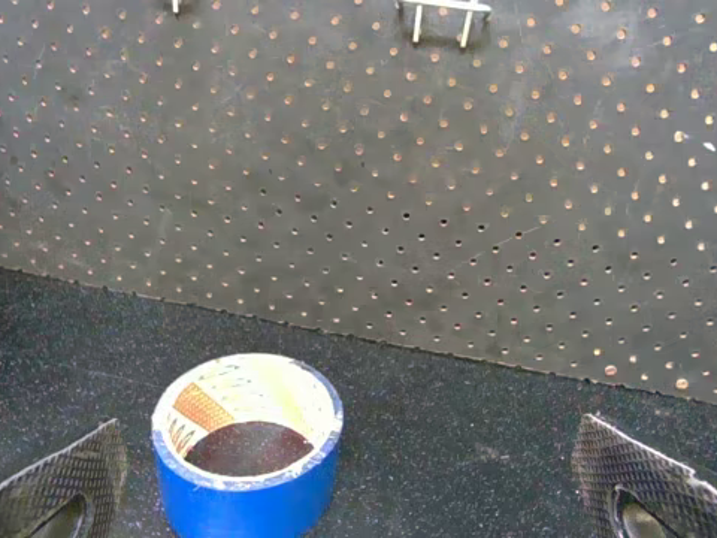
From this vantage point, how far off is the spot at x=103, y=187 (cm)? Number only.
36.6
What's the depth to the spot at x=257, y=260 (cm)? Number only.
37.0
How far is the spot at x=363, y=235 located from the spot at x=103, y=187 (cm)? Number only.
20.1
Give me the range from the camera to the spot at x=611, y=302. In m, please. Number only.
0.340
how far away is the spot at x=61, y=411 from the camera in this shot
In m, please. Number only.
0.286
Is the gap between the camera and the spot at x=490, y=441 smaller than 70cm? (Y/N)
Y
